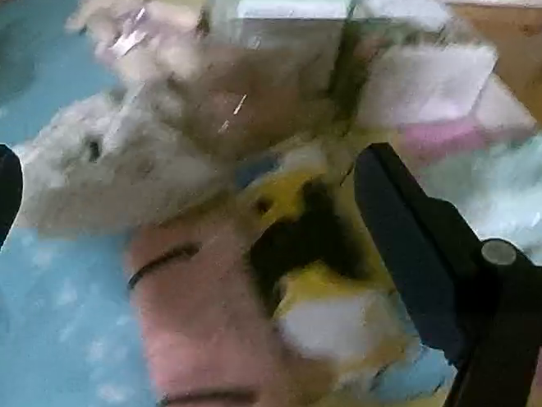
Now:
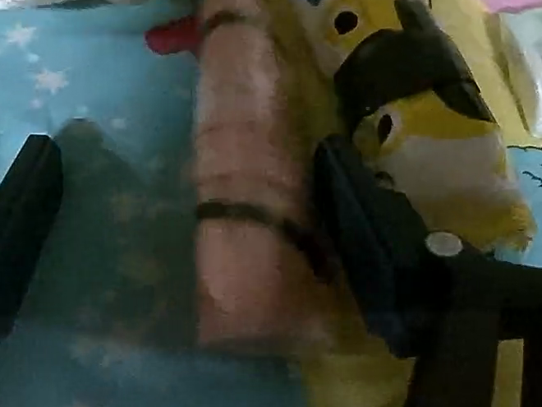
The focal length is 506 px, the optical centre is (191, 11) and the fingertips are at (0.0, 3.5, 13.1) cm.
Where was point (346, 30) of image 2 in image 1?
[263, 211]
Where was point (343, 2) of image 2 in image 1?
[263, 188]
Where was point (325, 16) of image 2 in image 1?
[248, 199]
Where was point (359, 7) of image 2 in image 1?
[274, 193]
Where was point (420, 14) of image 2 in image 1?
[322, 195]
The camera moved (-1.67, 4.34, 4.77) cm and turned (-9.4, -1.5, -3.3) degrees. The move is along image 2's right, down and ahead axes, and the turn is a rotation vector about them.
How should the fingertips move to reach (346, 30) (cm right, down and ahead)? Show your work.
Same point in image 1: (263, 211)
Lens distortion: too large to triangulate
Estimated depth ≈ 14.3 cm
Right of the camera ≈ 4.6 cm
Down from the camera ≈ 0.5 cm
From the fingertips = (right, down, depth) - fingertips = (4.6, 0.5, 14.3) - (0.0, 3.5, 13.1) = (4.6, -3.0, 1.2) cm
If I closed now, would that point be between the fingertips? no
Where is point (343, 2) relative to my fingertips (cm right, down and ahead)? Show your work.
Same point in image 1: (263, 188)
Lens distortion: too large to triangulate
Estimated depth ≈ 15.0 cm
Right of the camera ≈ 4.7 cm
Down from the camera ≈ -0.3 cm
From the fingertips = (right, down, depth) - fingertips = (4.7, -0.3, 15.0) - (0.0, 3.5, 13.1) = (4.7, -3.8, 1.9) cm
If I closed now, would that point be between the fingertips? no
